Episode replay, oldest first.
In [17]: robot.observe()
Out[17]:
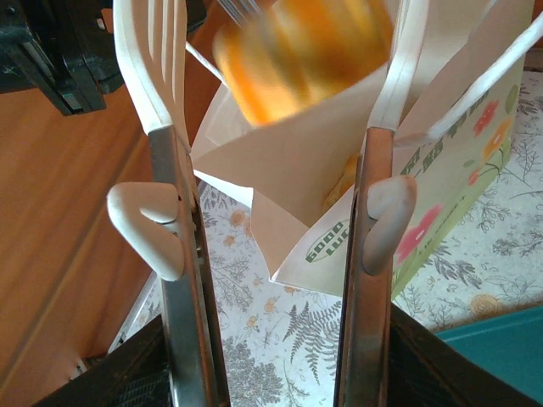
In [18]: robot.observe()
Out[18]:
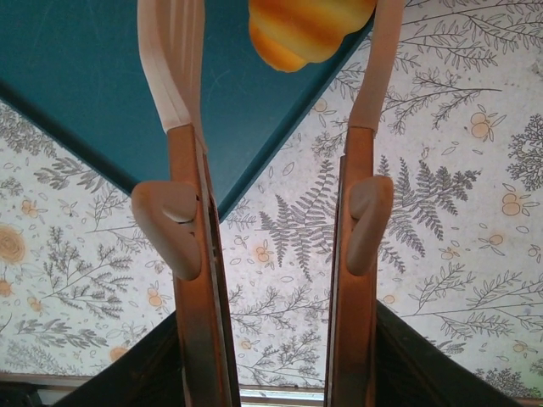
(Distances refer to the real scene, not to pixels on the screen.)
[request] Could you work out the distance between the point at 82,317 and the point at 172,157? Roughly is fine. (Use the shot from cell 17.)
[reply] It comes to 65 cm.
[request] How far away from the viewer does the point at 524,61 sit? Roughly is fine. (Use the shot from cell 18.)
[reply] The point at 524,61 sits about 20 cm away.
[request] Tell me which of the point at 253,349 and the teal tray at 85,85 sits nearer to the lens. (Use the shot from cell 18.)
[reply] I'd say the teal tray at 85,85.
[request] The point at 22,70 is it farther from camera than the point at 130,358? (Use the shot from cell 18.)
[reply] Yep
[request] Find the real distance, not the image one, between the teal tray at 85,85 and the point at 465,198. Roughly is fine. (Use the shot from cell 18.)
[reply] I'd say 28 cm.
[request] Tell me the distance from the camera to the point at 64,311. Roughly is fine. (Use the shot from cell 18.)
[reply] Roughly 33 cm from the viewpoint.
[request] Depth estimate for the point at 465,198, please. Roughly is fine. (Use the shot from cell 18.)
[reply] Approximately 23 cm.
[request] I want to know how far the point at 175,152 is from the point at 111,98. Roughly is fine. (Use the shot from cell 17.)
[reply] Roughly 49 cm in a straight line.
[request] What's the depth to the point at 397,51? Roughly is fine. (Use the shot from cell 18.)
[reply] Close to 20 cm.
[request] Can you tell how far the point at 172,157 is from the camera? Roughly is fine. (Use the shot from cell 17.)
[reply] Depth: 9 cm.
